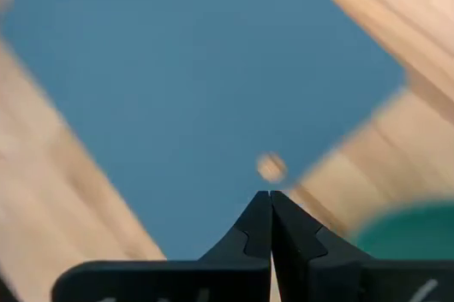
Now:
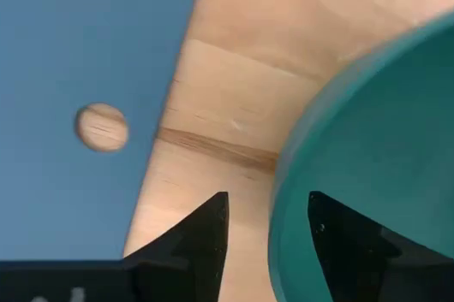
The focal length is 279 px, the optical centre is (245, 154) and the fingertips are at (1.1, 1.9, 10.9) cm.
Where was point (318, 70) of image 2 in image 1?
[393, 194]
